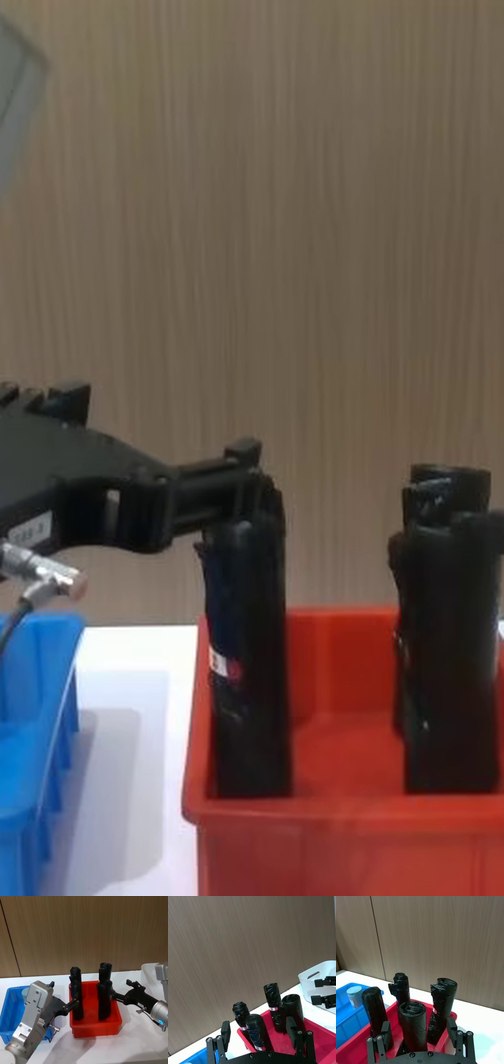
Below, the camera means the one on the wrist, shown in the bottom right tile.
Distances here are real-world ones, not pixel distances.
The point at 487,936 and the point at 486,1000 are 8.2 inches apart.
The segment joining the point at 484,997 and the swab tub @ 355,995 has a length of 17.0 inches.
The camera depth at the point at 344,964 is 33.1 inches.
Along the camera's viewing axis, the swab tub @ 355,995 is 17.5 inches out.
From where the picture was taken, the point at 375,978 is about 28.7 inches away.
